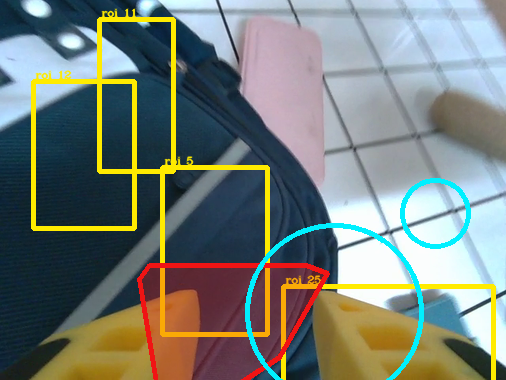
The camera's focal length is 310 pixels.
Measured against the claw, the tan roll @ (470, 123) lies right.
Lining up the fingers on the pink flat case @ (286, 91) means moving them 1.3 inches to the right and 0.9 inches up.
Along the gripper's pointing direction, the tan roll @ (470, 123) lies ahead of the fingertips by 12.7 inches.
